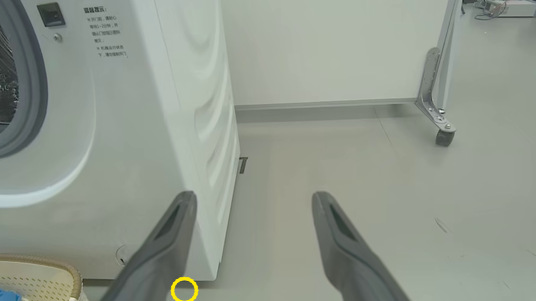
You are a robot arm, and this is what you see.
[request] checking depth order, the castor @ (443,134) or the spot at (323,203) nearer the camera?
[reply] In the depth comparison of the castor @ (443,134) and the spot at (323,203), the closer one is the spot at (323,203).
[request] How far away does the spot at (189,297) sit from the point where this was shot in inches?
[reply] From the lens, the spot at (189,297) is about 20.0 in away.
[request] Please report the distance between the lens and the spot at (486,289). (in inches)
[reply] The range from the camera to the spot at (486,289) is 20.0 in.
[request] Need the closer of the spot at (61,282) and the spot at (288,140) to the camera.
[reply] Looking at the spot at (61,282) and the spot at (288,140), what sits nearer the lens is the spot at (61,282).
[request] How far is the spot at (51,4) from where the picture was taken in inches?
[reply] The estimated depth of the spot at (51,4) from the camera is 11.5 in.
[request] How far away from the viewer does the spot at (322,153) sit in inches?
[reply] The camera's distance to the spot at (322,153) comes out to 35.6 in.
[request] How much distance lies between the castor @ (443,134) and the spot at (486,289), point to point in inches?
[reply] The actual distance between the castor @ (443,134) and the spot at (486,289) is close to 19.1 in.
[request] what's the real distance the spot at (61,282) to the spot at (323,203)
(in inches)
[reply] The segment joining the spot at (61,282) and the spot at (323,203) has a length of 20.3 in.
